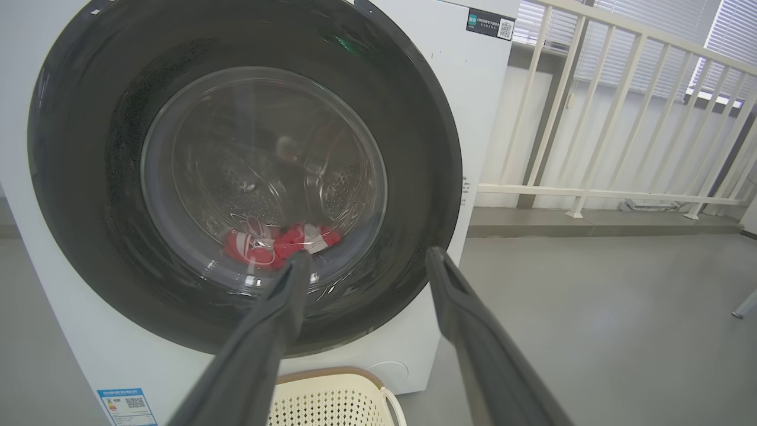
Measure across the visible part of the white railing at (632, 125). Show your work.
Real size: about 93.8 cm
Edge pixels: (612, 197), (660, 30)
Size in the image = sqrt((660 - 612)^2 + (197 - 30)^2) = 174 px
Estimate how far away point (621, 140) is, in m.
1.718
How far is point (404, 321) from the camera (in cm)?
53.9
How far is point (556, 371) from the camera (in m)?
0.769
